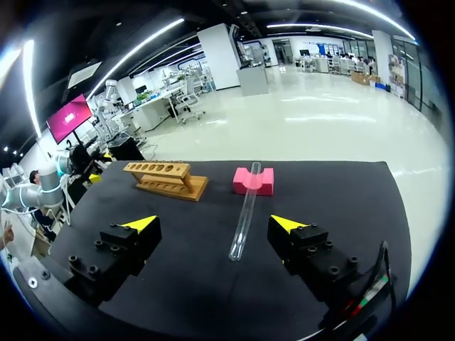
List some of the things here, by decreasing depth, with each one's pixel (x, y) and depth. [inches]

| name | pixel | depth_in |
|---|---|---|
| office chair | [197, 81] | 180.7 |
| office chair | [309, 65] | 163.0 |
| white desk | [321, 65] | 149.5 |
| white desk | [151, 113] | 140.6 |
| white cabinet | [148, 116] | 137.3 |
| office chair | [189, 100] | 122.0 |
| wooden test tube rack | [174, 180] | 15.2 |
| pink block | [264, 182] | 10.8 |
| glass test tube | [237, 246] | 8.9 |

